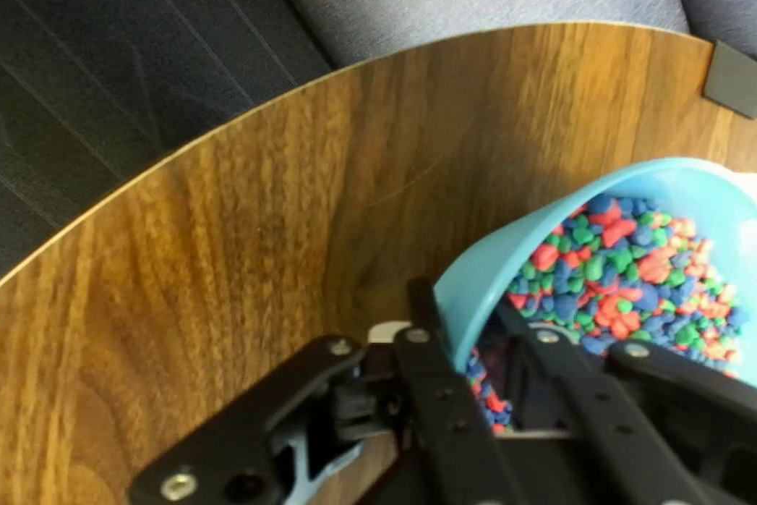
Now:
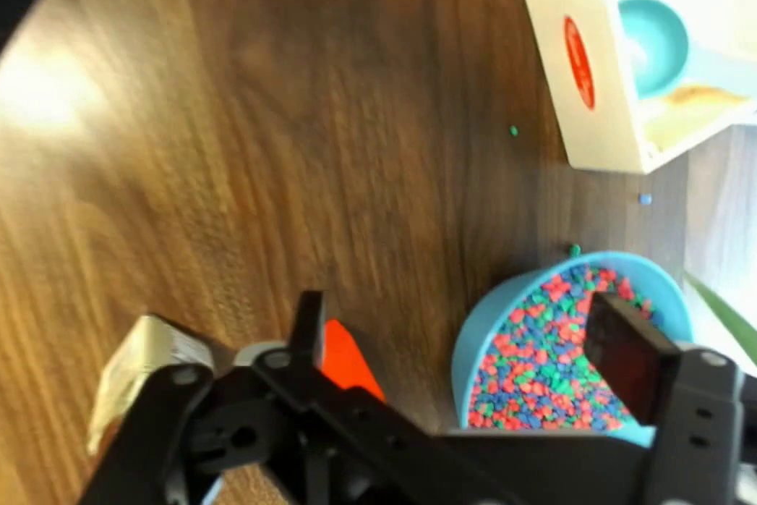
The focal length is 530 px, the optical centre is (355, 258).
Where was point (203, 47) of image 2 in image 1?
[322, 276]
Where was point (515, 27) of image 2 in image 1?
hidden
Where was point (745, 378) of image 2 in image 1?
on the gripper
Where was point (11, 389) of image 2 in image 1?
out of view
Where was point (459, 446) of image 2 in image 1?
on the gripper
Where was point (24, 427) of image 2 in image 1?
out of view
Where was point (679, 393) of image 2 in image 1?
on the gripper
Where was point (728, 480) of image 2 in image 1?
on the gripper
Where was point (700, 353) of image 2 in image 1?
on the gripper
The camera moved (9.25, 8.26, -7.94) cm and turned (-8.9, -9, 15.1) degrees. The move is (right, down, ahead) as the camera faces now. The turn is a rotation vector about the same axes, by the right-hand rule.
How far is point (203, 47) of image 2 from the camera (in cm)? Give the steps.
Same point in image 1: (322, 276)
Lens distortion: small
Corrected for the turn = (322, 276) rotated by (8.9, 9, -15.1) degrees = (400, 191)
Shift in x = 400 - 203 = 197 px
Pixels from centre = 400 - 355 = 45 px
Depth = (focal length · move right - pixels from centre · move ahead) / shift = (530 · 9.25 - 45 · (-7.94)) / 197 = (4902.5 - (-357.3)) / 197 = 5259.8 / 197 = 26.7 cm
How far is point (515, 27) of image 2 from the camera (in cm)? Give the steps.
Same point in image 1: hidden, so can't triangulate
Depth by eye ≈ 32.3 cm
